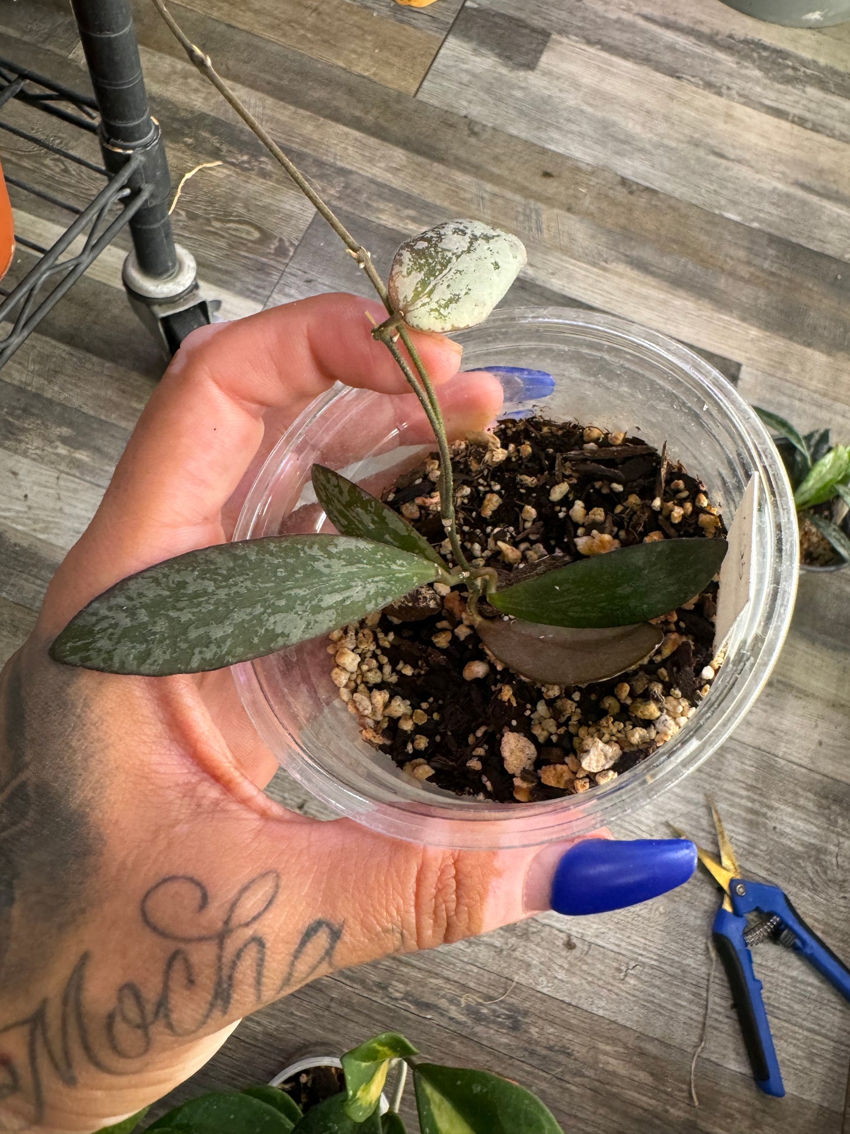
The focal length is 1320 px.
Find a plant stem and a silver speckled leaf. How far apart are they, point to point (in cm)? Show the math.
Plant stem: at (442, 446), depth ≈ 24.3 cm
Silver speckled leaf: at (237, 604), depth ≈ 24.2 cm
Offset across the image ≈ 4.8 cm
Depth offset = 24.3 − 24.2 = 0.1 cm
Total distance = √(offset across the image² + depth offset²) = √(4.8² + 0.1²) = 4.8 cm
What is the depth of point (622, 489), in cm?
29.6
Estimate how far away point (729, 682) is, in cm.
27.5
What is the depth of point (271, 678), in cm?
29.8
